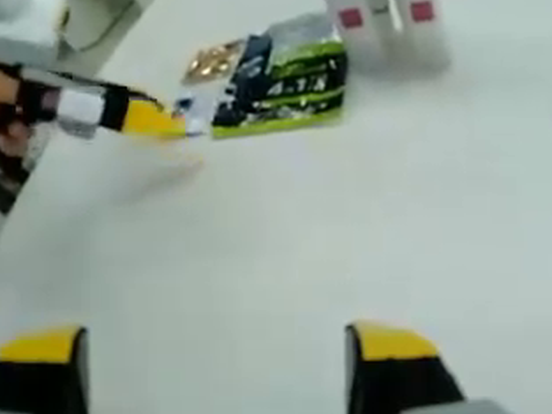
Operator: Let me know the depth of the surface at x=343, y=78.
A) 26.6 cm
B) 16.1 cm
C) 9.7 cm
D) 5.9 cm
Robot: A
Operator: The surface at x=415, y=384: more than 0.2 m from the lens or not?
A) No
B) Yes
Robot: A
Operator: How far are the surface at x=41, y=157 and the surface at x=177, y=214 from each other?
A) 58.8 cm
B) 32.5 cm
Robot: B
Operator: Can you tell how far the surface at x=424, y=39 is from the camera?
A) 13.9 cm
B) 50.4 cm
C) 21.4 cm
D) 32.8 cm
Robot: C
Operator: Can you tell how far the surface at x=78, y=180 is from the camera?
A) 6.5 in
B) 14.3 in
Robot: B
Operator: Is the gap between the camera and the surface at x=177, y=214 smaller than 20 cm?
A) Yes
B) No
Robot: B
